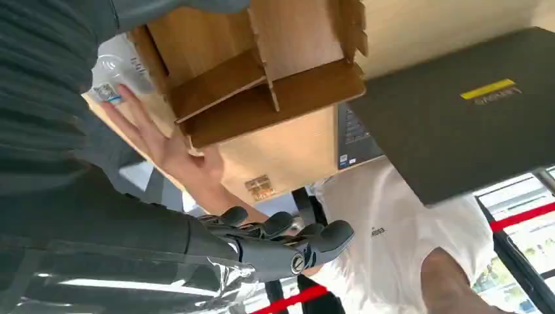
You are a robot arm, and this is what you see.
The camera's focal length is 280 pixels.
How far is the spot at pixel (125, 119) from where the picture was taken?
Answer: It's 0.333 m away.
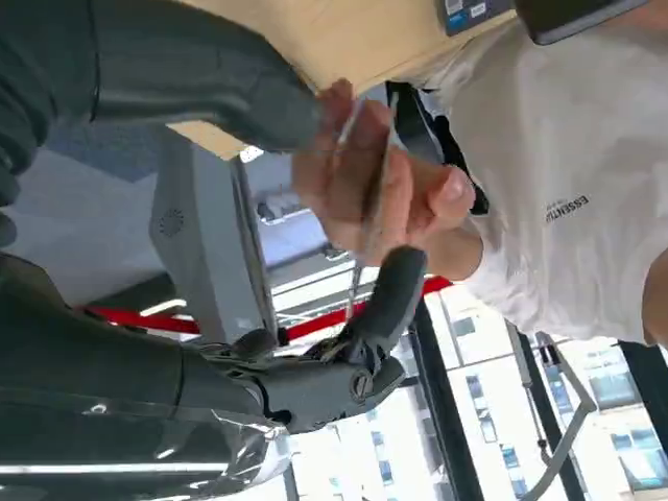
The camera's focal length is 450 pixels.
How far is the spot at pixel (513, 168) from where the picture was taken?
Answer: It's 0.666 m away.
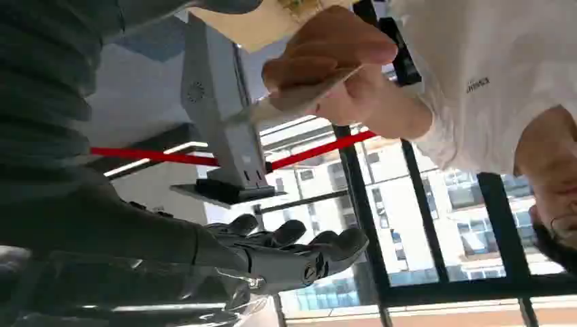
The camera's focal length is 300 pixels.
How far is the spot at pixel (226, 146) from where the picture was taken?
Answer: It's 1.078 m away.
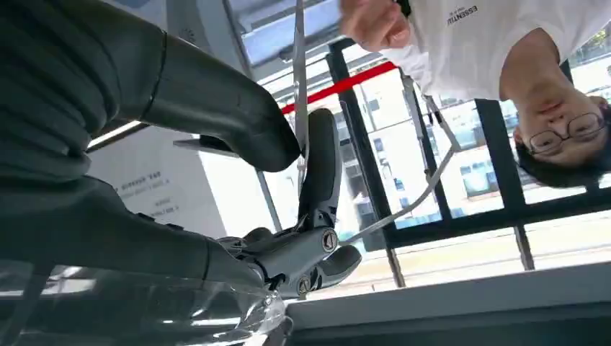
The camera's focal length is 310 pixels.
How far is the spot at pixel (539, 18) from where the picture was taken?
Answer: It's 0.681 m away.
